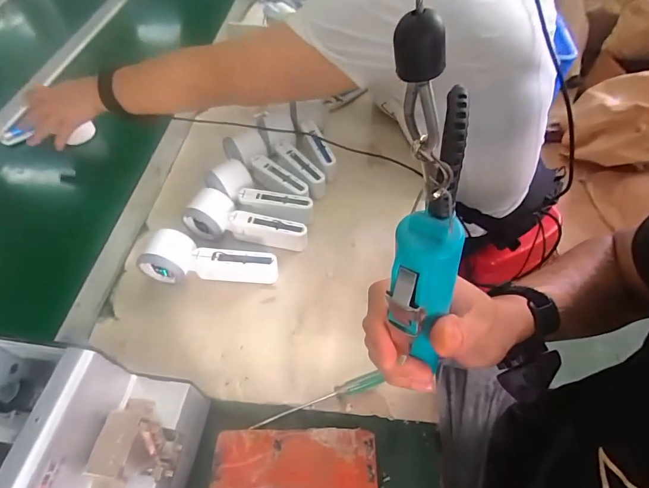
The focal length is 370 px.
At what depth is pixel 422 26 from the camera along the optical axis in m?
0.095

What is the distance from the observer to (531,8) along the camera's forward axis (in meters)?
0.488

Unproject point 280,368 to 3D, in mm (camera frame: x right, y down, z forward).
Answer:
(-49, 139, 416)

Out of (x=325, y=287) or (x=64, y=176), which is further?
(x=64, y=176)

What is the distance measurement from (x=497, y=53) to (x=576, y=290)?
0.304m

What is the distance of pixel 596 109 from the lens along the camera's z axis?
138.9cm

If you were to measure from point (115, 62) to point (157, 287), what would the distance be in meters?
1.134

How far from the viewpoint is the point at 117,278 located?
47.8 centimetres

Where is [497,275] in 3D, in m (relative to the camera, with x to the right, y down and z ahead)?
(0.365, 0.067, 0.787)

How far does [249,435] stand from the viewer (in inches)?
13.42

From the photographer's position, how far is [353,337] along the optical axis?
1.364 ft

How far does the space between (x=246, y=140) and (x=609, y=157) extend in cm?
139.5

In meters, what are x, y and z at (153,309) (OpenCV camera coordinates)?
(-0.212, 0.081, 0.460)

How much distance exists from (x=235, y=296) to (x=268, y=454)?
0.623ft

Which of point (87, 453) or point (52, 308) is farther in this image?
point (52, 308)

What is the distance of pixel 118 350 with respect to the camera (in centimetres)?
43.1

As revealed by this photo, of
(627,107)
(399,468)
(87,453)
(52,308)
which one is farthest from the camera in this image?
(627,107)

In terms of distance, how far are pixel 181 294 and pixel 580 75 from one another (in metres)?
1.958

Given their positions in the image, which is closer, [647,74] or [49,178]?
[49,178]

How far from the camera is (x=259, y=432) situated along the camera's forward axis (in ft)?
1.123

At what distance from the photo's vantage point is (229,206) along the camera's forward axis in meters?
0.508

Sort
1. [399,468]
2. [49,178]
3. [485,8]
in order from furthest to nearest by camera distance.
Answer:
[49,178]
[485,8]
[399,468]

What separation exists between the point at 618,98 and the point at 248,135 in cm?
144.6
